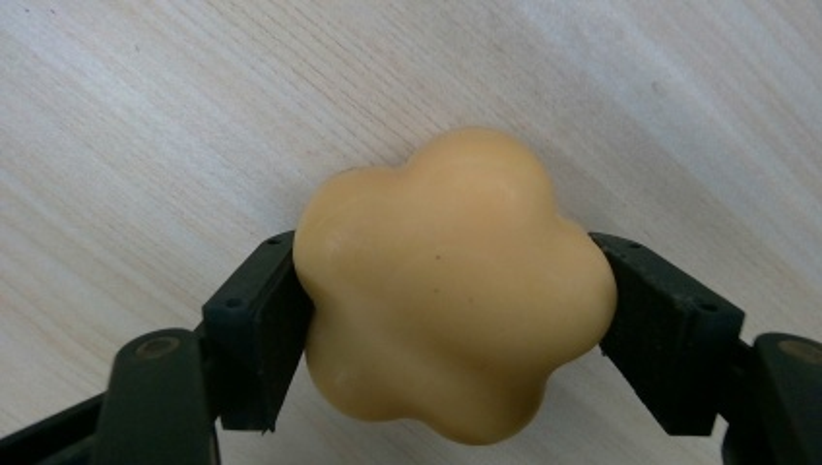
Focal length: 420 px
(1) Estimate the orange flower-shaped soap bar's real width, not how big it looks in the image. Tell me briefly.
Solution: About 5.9 cm, judging by the image.
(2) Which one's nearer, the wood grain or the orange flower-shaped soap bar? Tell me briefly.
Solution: The nearer one is the orange flower-shaped soap bar.
